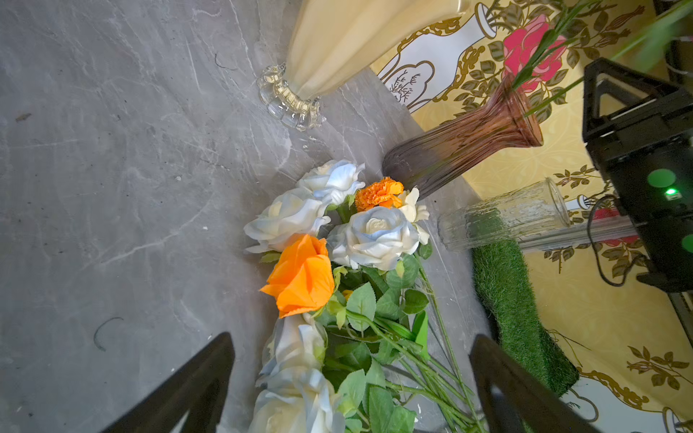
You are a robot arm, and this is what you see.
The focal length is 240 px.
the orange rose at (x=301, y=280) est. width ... 2 in
